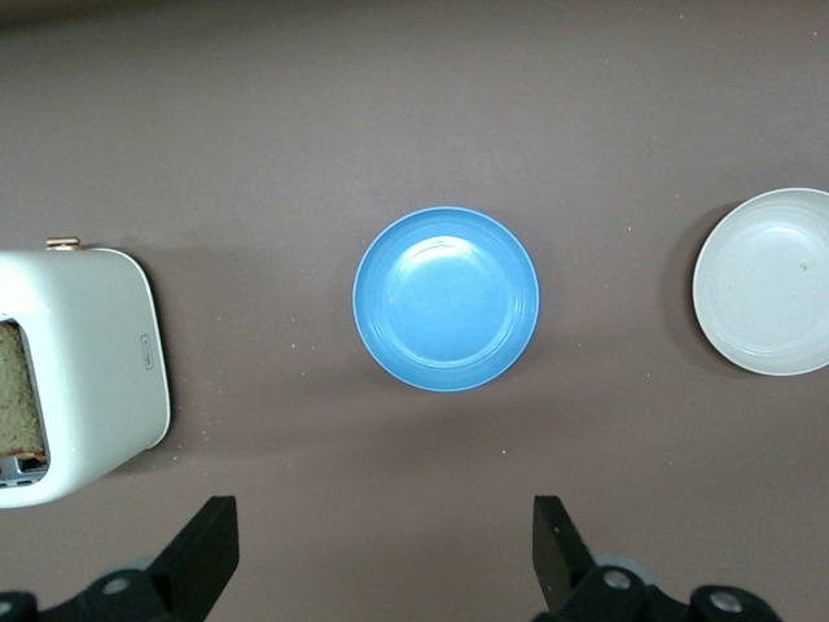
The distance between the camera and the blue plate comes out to 55.1 centimeters.
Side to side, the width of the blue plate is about 19.8 centimeters.
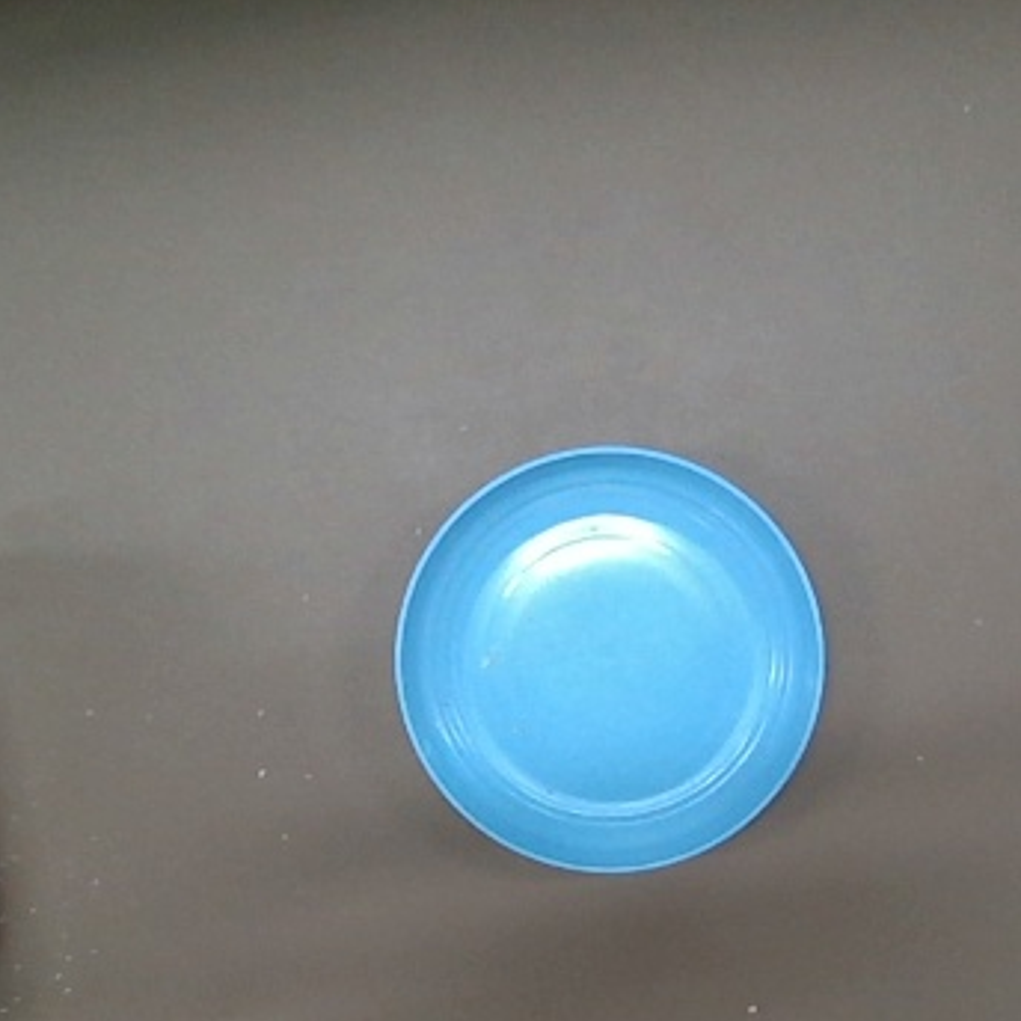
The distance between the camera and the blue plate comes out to 55.0 centimeters.
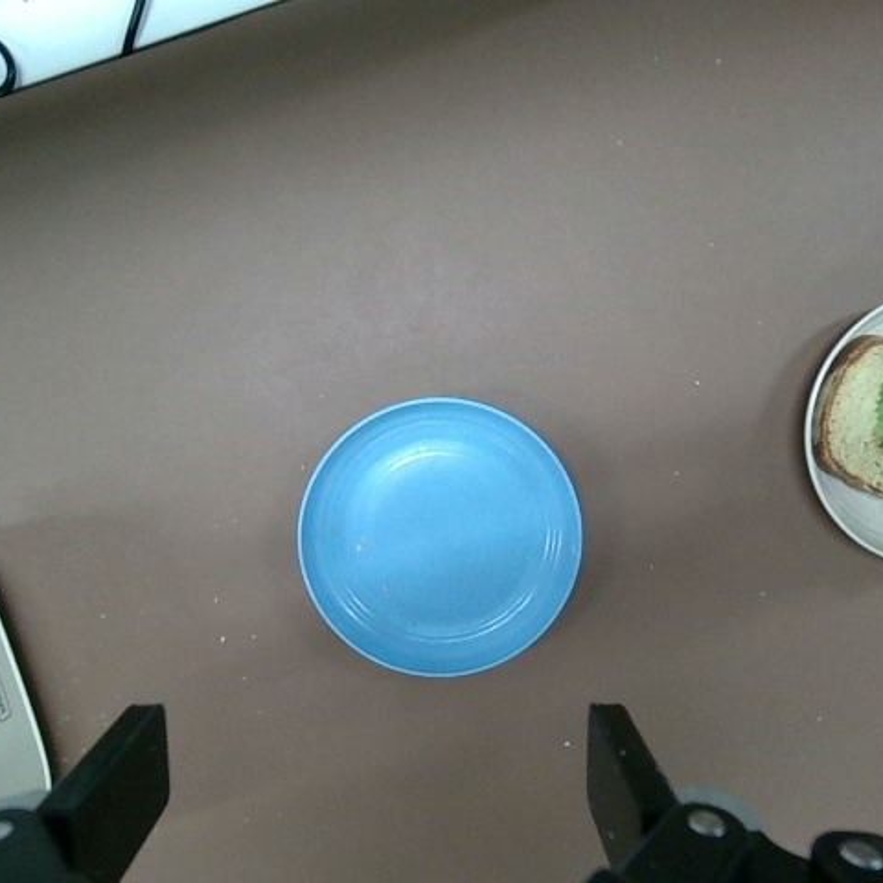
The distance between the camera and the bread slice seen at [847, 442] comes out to 49.3 centimeters.
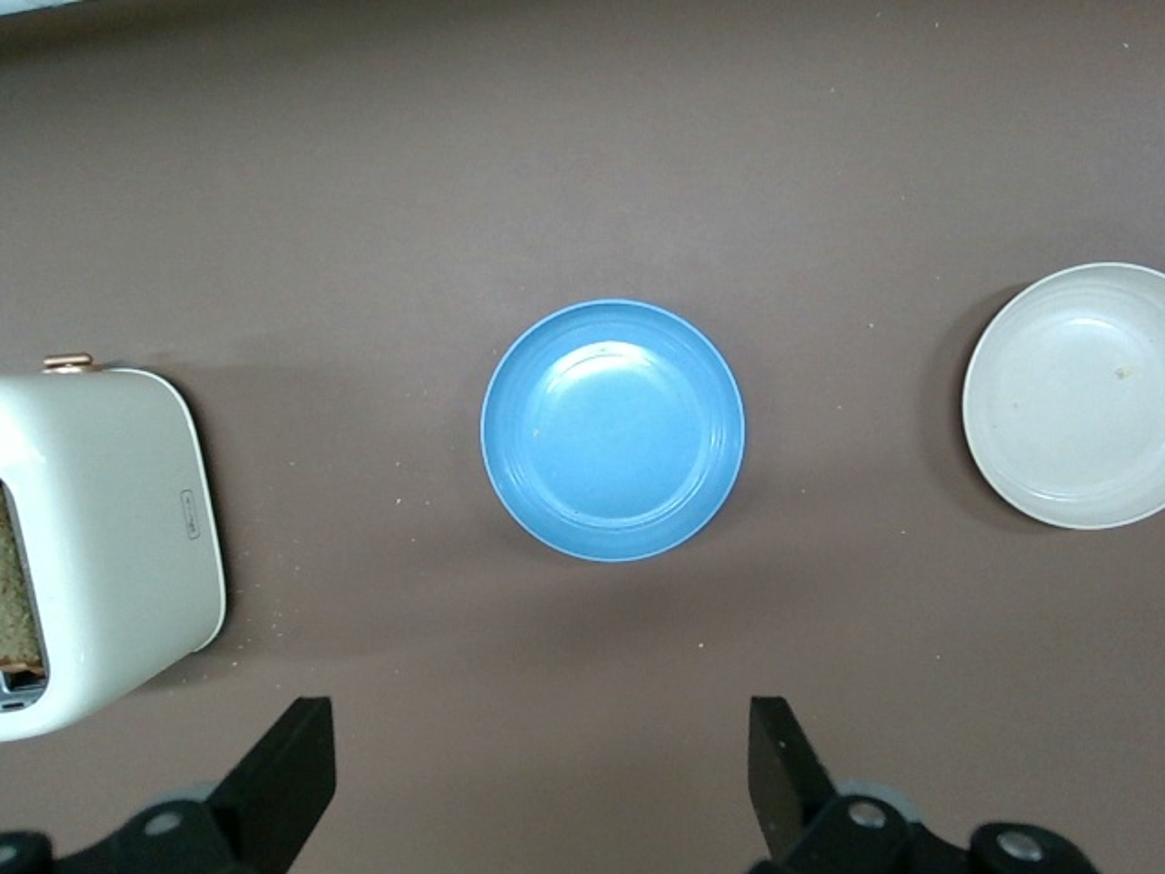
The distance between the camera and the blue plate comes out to 54.7 centimeters.
